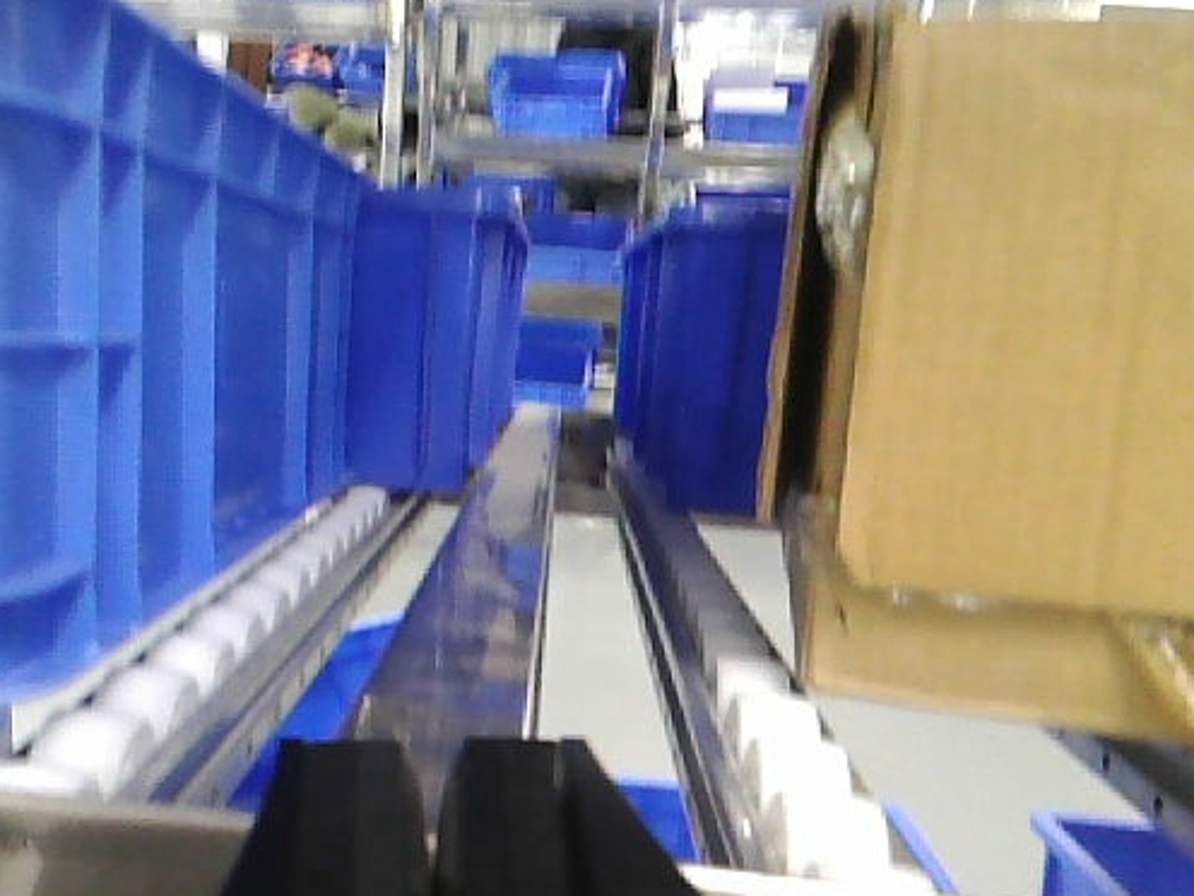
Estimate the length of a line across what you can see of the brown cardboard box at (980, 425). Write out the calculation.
Actual span ≈ 18.9 cm
Endpoints: (980, 13), (980, 711)
Span in pixels = 711 - 13 = 698 px
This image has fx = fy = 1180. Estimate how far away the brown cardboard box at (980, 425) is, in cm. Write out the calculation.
Distance from the camera = focal length * actual span / span in pixels = 1180 * 18.9 / 698 = 32.0 cm
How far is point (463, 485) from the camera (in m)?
0.677
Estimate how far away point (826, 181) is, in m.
0.340
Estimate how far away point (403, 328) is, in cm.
65.6
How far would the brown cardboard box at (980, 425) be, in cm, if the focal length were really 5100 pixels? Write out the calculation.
Distance from the camera = focal length * actual span / span in pixels = 5100 * 18.9 / 698 = 138.1 cm
